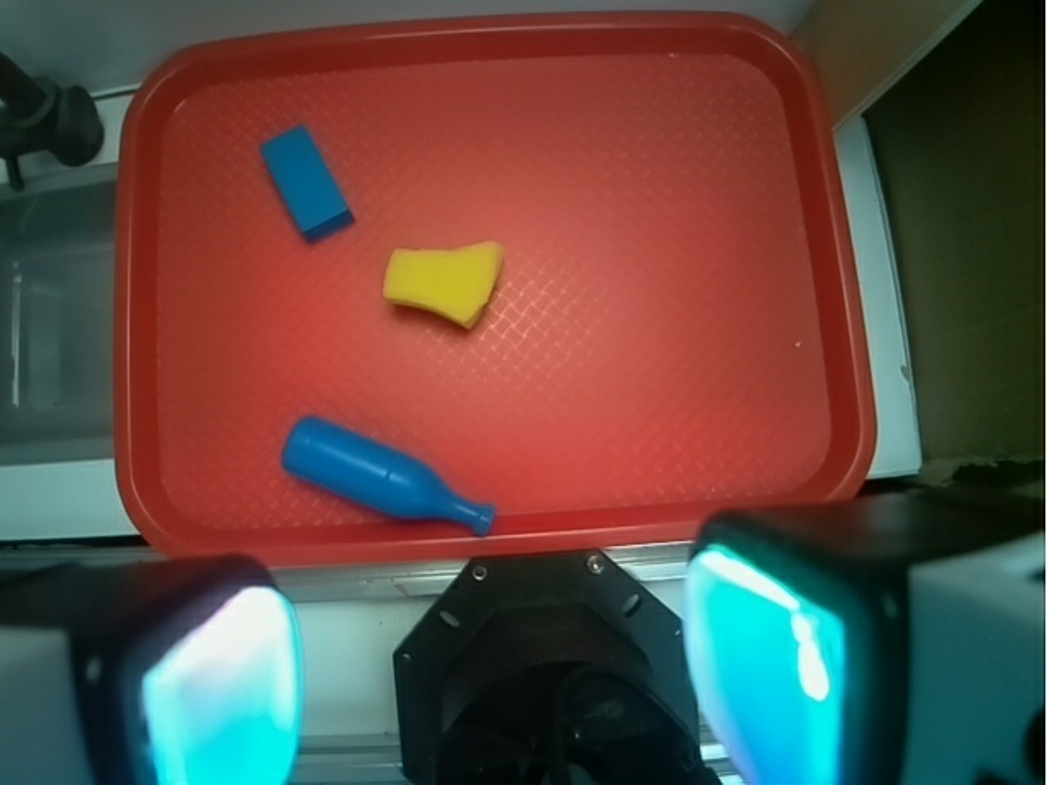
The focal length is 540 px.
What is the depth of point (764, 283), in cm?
29.2
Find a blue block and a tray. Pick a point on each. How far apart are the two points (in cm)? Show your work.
Blue block: at (306, 182), depth ≈ 28.9 cm
Tray: at (489, 43), depth ≈ 29.5 cm
Difference in the image plane ≈ 12.9 cm
Depth difference = 29.5 - 28.9 = 0.6 cm
Total distance = √(difference in the image plane² + depth difference²) = √(12.9² + 0.6²) = 12.9 cm
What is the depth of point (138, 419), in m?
0.28
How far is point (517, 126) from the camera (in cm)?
29.9
